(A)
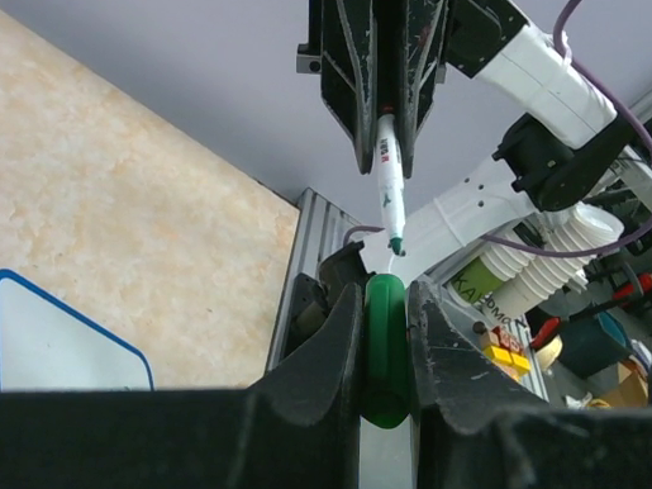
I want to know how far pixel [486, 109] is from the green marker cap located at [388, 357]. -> Just about 77.6 cm.
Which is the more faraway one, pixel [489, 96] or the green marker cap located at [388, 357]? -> The farther one is pixel [489, 96].
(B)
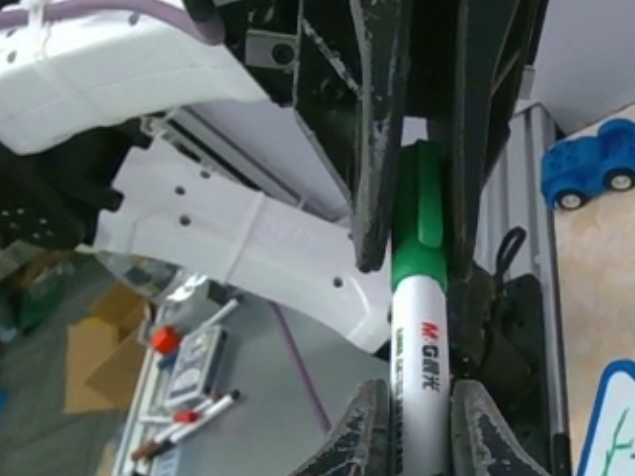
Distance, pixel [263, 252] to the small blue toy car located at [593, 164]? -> About 30.7 cm, straight-line.
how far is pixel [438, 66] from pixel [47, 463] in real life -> That's roughly 299.8 cm.
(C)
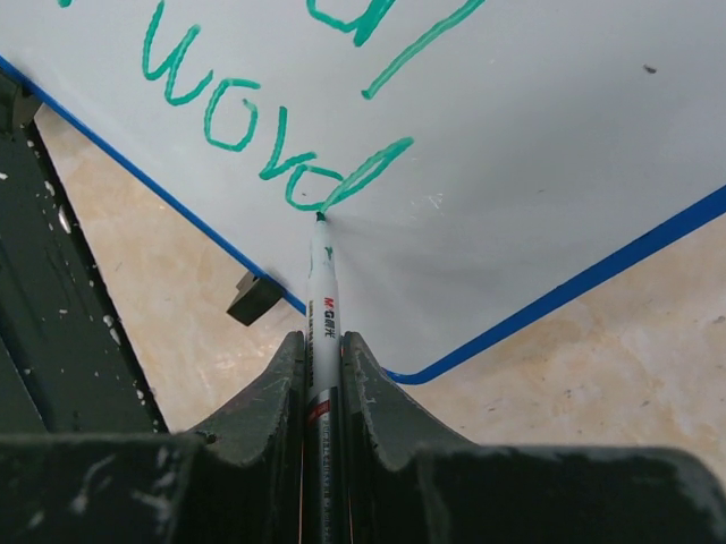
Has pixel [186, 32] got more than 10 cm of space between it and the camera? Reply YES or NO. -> YES
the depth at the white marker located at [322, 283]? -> Maybe 15.0 cm.
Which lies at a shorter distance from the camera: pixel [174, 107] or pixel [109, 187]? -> It's pixel [174, 107].
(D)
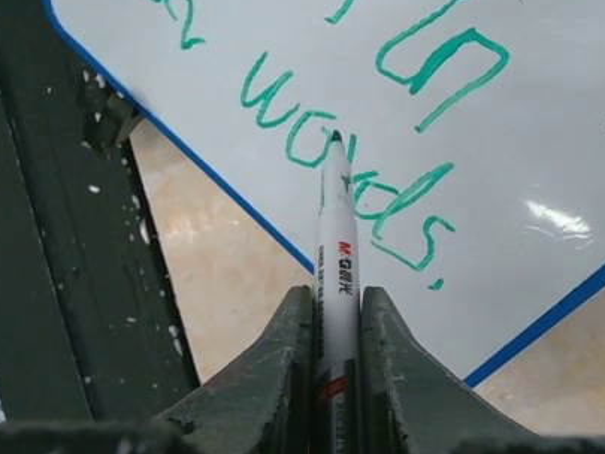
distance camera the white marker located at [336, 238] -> Estimated at 14.5 cm.
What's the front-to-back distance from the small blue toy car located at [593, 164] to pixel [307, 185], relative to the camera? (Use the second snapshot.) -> Pixel [307, 185] is 23.7 cm farther back.
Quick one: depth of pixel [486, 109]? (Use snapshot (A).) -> 82.3 cm or so.
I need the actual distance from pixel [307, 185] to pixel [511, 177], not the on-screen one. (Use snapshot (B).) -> Looks like 23.3 cm.
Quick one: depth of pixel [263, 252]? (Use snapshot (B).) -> It's roughly 52.9 cm from the lens.
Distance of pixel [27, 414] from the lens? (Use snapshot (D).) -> The depth is 39.2 cm.
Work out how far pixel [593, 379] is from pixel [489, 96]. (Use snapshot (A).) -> 256.6 cm
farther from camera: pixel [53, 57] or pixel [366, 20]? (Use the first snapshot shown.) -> Pixel [53, 57], by depth.
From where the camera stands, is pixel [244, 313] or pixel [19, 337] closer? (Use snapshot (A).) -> Pixel [19, 337] is nearer the lens.
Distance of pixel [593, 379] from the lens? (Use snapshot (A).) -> The depth is 285.9 cm.
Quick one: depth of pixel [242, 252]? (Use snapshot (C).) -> The depth is 21.8 cm.
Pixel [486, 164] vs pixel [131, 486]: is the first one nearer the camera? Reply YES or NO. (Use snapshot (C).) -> NO
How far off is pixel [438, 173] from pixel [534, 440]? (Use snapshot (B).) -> About 47.0 cm apart.
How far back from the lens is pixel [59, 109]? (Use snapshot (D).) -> 38.7 cm.
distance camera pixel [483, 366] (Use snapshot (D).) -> The camera is 28.1 cm from pixel [483, 366].
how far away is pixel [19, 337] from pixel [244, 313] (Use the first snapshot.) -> Roughly 35.9 cm.
